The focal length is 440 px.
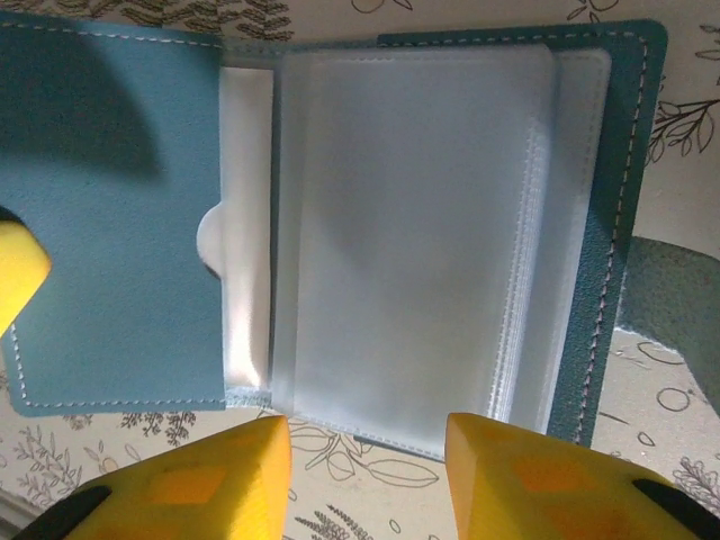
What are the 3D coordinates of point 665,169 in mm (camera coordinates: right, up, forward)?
(64, 21, 93)

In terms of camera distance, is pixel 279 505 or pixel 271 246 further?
pixel 271 246

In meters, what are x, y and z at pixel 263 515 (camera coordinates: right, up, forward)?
(-0.016, -0.041, 0.072)

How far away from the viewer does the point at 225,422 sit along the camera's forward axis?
142mm

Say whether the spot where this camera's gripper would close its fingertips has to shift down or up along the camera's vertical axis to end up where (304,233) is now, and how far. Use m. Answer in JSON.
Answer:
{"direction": "up", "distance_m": 0.045}

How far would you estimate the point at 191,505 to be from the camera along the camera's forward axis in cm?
6.0

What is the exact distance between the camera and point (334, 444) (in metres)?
0.131

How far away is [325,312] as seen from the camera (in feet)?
0.366

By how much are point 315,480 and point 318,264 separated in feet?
0.234

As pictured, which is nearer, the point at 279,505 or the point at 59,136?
the point at 279,505

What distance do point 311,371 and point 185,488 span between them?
0.170 ft

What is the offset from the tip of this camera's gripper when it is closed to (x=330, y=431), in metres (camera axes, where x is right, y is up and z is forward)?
(-0.011, -0.013, 0.038)

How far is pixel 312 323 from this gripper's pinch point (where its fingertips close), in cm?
3.3

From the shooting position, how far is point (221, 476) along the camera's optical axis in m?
0.068

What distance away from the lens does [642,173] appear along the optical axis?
91 millimetres

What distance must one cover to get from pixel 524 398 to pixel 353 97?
0.079 meters

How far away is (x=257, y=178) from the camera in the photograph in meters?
0.114

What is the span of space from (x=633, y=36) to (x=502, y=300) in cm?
6.0

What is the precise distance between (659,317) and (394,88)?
78 mm

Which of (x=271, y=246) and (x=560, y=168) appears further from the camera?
(x=271, y=246)

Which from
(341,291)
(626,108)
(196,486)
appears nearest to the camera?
(196,486)

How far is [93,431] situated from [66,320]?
7.1 centimetres

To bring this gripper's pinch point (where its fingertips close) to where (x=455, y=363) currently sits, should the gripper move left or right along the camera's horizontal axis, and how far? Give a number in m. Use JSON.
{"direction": "right", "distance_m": 0.020}

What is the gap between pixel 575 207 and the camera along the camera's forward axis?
3.61 inches

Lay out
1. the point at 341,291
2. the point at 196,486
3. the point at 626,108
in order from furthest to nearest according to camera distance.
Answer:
the point at 341,291
the point at 626,108
the point at 196,486

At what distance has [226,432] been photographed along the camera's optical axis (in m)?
0.082

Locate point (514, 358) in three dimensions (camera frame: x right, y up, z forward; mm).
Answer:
(34, -20, 98)
